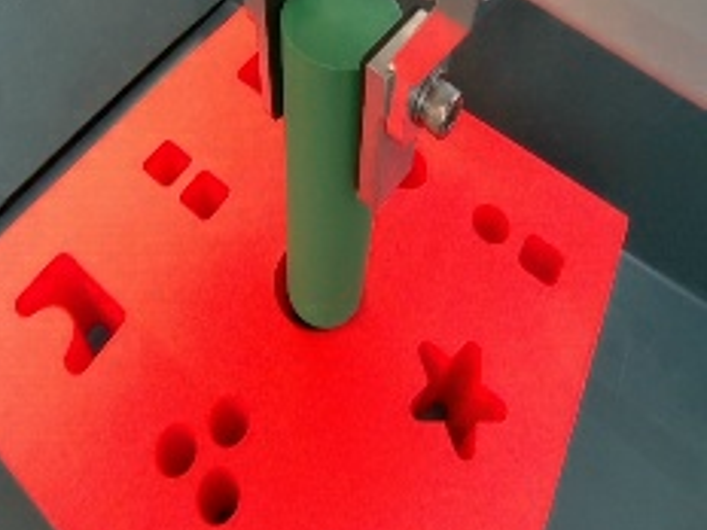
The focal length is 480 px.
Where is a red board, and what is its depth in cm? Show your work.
Position in the image: (132, 351)
Opposite edges: (4, 237), (556, 480)
Span in the image = √((556 − 4)² + (480 − 237)²) = 603 px
True span ≈ 23.4 cm
Depth = focal length × true span ÷ span in the image = 480 × 23.4 ÷ 603 = 18.6 cm
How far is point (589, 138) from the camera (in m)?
0.271
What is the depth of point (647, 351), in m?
0.253
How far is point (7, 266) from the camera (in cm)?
19.9
